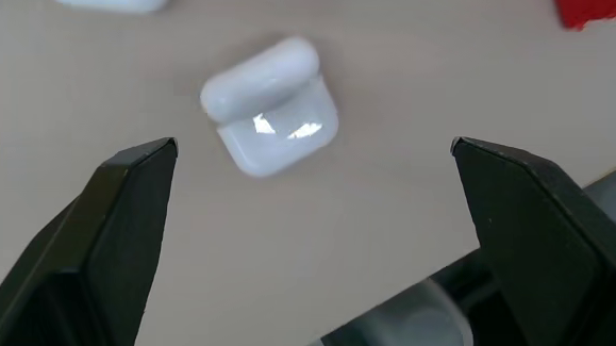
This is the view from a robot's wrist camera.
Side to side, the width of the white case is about 4.8 cm.
